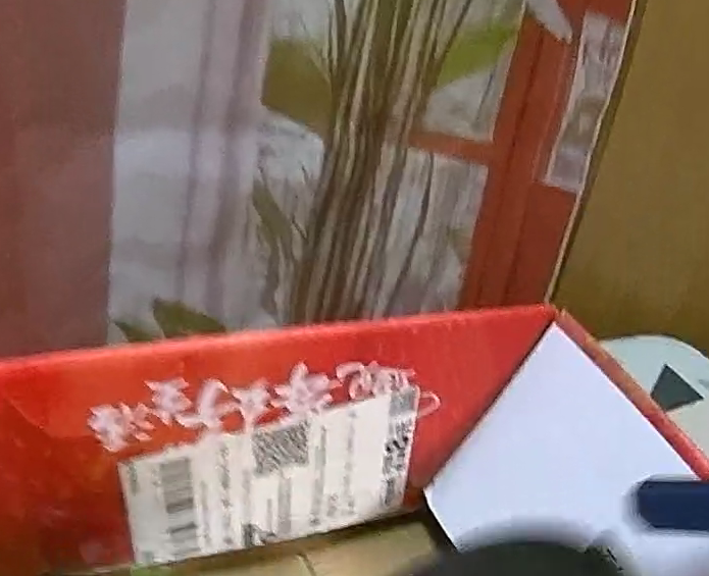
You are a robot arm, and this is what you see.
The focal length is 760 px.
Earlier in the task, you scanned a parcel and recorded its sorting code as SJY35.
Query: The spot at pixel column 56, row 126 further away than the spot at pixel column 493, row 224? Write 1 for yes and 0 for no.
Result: 0
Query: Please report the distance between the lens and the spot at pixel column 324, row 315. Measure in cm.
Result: 57.9 cm
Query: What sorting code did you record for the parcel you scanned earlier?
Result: The sorting code I recorded was SJY35.
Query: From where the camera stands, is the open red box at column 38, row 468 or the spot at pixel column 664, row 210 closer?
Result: The open red box at column 38, row 468
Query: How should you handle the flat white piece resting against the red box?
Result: Pinch it gently by an edge.
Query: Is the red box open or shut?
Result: The red box is open.
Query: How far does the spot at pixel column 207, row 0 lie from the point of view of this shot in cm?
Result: 41.0 cm
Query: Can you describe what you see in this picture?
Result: An open red box with a printed label and pale writing on its side has a flat white piece leaning in it, in front of a backdrop showing plant stems and leaves.
